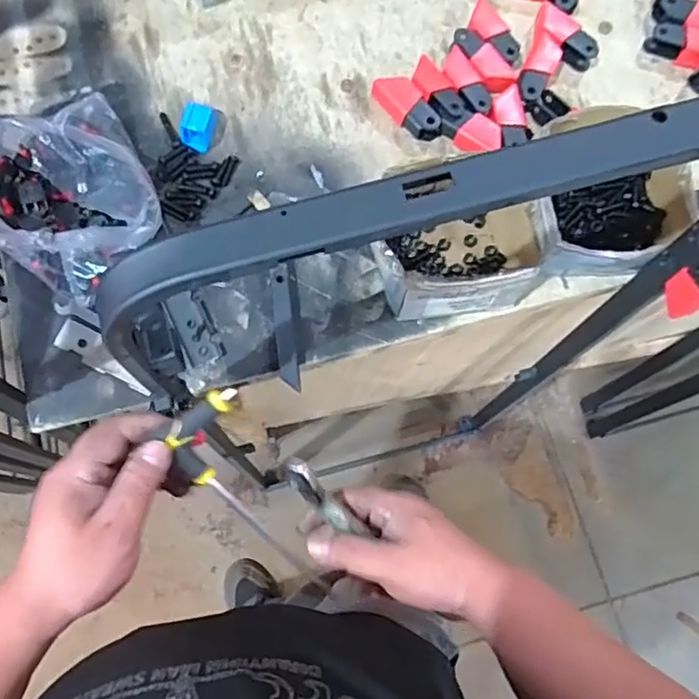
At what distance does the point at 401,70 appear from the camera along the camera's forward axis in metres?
0.748

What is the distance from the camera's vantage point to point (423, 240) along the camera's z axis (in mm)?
685

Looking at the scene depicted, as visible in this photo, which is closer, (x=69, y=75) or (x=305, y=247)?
(x=305, y=247)

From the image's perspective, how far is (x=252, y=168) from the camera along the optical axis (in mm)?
695

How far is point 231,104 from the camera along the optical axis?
71.5 cm

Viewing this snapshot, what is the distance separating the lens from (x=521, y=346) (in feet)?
3.434

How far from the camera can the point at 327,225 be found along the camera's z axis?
1.095ft

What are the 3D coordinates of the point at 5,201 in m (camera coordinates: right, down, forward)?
(-0.368, -0.158, 0.634)

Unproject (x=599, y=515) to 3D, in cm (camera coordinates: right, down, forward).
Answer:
(56.3, 37.8, 143.3)

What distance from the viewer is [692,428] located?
155.7cm

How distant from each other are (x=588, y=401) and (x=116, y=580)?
4.330ft

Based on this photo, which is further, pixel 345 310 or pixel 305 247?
pixel 345 310

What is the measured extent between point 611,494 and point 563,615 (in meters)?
1.139

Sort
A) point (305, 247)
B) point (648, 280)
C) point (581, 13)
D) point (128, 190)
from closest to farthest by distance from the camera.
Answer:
point (305, 247)
point (128, 190)
point (648, 280)
point (581, 13)

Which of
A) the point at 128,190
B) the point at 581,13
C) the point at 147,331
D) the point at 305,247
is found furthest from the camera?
the point at 581,13

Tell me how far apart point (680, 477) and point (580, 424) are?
1.137 feet

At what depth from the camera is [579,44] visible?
2.499 ft

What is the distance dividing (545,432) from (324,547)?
113.5 centimetres

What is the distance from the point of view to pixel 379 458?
4.627 ft

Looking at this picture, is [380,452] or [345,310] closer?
[345,310]

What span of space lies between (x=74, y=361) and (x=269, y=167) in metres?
0.304

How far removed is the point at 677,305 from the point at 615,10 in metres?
0.425

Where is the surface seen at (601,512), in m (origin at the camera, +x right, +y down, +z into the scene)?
(0.567, 0.372, 1.434)
